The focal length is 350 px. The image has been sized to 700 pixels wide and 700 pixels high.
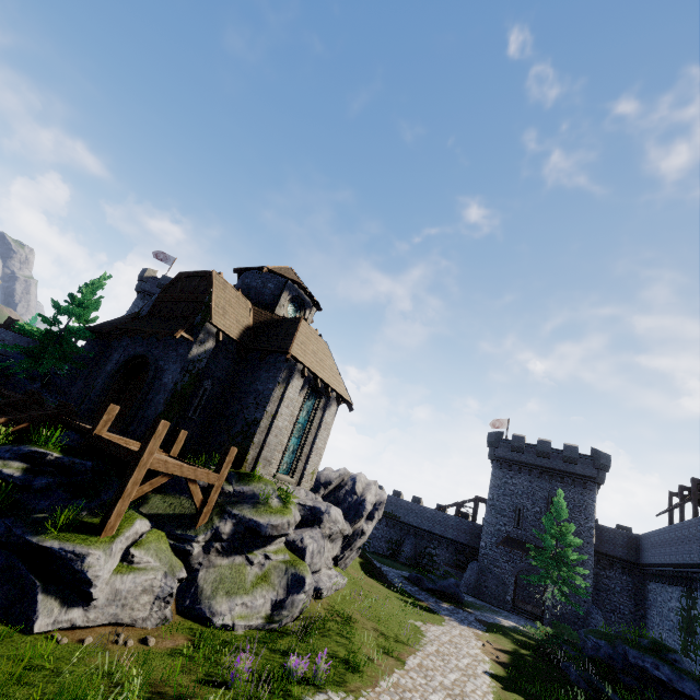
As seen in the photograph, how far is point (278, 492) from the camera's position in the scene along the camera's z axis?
1582 centimetres

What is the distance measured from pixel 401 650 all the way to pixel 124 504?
12101mm

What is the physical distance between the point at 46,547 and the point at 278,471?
9727 millimetres

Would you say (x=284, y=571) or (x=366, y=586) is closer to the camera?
(x=284, y=571)

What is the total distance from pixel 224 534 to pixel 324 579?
5756 millimetres

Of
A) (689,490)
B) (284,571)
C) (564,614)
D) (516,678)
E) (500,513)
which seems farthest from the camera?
(500,513)

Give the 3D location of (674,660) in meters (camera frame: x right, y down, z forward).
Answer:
(15.55, 14.87, 16.78)

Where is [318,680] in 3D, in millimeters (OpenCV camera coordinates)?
(-848, 9003, 9523)

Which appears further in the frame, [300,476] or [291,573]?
[300,476]

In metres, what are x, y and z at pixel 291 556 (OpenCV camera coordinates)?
(-2.28, 8.03, 13.62)

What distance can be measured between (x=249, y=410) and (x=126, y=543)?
7.50 metres

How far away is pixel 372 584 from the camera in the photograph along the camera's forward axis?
22.4 meters

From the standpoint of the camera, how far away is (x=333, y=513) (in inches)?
657

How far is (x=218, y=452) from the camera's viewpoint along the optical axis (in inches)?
645

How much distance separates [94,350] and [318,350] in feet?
60.8

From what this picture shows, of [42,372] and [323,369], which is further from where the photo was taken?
[42,372]

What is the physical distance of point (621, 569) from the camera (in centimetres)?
3394

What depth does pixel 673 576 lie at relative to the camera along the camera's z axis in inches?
999

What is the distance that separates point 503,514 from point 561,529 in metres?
9.53

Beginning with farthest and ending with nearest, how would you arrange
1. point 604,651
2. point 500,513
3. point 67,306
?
point 500,513 → point 67,306 → point 604,651

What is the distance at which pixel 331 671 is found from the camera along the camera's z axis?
9734mm

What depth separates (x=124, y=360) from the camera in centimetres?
1764

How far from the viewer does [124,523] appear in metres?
10.0
